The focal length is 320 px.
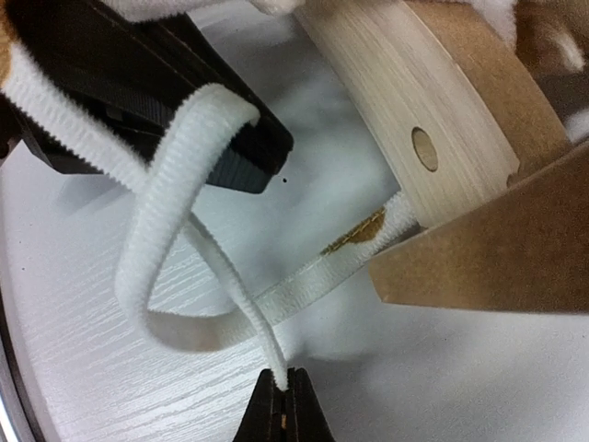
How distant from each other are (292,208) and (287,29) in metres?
0.102

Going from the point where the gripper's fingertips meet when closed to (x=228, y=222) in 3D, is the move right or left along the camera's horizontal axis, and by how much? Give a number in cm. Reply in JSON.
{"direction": "left", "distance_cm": 2.1}

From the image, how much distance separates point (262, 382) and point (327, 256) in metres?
0.047

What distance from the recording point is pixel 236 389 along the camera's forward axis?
0.318 ft

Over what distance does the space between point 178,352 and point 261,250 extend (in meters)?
0.047

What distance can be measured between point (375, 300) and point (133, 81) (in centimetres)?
9.7

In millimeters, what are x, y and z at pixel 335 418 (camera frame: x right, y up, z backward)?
(16, -66, -92)

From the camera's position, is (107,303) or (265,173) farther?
(107,303)

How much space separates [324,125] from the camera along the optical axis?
0.126 meters

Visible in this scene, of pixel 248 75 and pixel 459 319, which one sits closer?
pixel 459 319

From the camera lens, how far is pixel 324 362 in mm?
98

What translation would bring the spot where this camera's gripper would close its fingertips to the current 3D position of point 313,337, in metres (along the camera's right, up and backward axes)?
(0.009, 0.013, -0.008)

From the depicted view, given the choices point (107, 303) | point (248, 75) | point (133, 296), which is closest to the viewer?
point (133, 296)

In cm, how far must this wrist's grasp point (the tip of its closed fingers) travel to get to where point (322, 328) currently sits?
2.2

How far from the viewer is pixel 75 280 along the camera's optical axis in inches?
4.38

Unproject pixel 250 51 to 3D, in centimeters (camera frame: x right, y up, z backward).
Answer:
(-1.9, 8.6, -14.3)

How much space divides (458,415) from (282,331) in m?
0.073

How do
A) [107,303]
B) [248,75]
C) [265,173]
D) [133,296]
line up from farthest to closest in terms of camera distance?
[248,75] → [107,303] → [265,173] → [133,296]

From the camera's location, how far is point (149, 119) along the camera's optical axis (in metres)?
0.067

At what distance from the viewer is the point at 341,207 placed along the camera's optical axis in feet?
0.376

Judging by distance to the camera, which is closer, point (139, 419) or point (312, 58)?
point (139, 419)

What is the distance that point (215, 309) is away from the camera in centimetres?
10.6

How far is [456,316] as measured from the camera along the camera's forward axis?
100 mm

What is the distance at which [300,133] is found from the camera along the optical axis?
12.5 centimetres

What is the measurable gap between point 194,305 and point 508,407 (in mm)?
127

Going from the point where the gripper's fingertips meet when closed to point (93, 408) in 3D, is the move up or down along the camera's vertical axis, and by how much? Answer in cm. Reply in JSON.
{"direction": "down", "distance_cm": 2.2}

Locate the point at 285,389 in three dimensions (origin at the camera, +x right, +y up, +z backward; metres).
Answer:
(-0.001, -0.048, -0.082)
